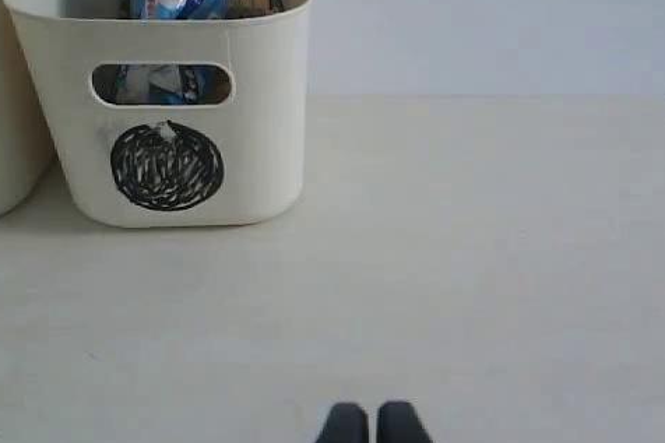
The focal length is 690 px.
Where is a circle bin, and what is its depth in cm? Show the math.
Pixel: (168, 169)
Opposite edges: (39, 93), (305, 93)
Span in the image = 305 − 39 = 266 px
Real span ≈ 15.6 cm
Depth = focal length × real span ÷ span in the image = 690 × 15.6 ÷ 266 = 40.5 cm
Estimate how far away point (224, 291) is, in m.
0.415
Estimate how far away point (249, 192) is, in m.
0.456
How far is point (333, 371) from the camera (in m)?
0.362
